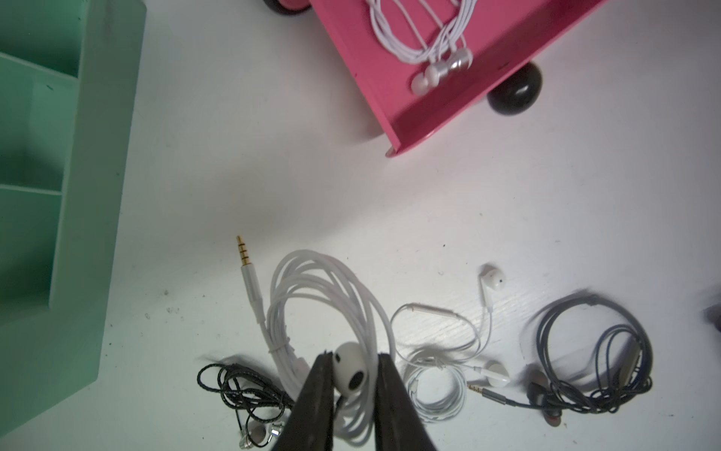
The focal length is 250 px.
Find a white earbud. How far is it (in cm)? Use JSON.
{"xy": [351, 374], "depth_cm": 8.2}
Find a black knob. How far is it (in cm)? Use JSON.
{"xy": [512, 97], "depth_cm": 15.8}
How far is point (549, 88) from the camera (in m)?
0.200
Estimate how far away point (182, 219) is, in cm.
22.5
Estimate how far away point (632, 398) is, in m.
0.190
